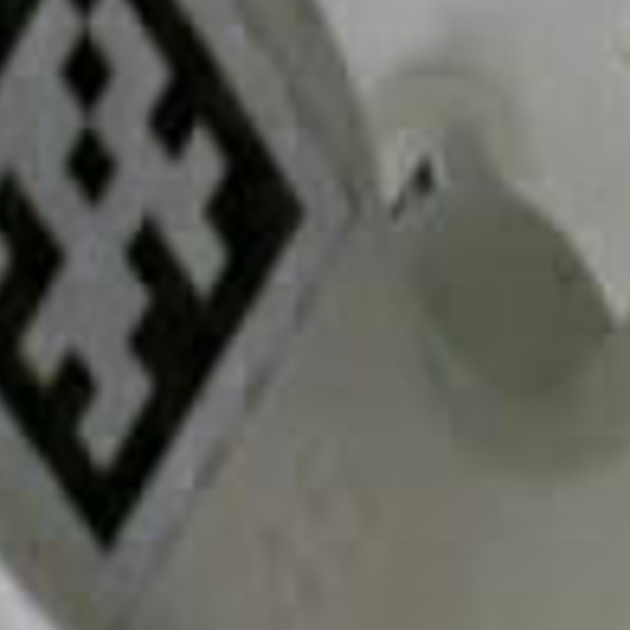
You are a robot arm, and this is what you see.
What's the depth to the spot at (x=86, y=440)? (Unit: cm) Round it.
Approx. 7 cm.

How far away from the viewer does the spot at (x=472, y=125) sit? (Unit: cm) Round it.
Approx. 16 cm.

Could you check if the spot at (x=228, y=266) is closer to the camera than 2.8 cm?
No.

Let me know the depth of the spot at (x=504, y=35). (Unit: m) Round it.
Approx. 0.17 m.

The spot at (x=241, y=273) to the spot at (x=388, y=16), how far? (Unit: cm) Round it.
Approx. 11 cm.

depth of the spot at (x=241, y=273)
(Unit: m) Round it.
Approx. 0.06 m.

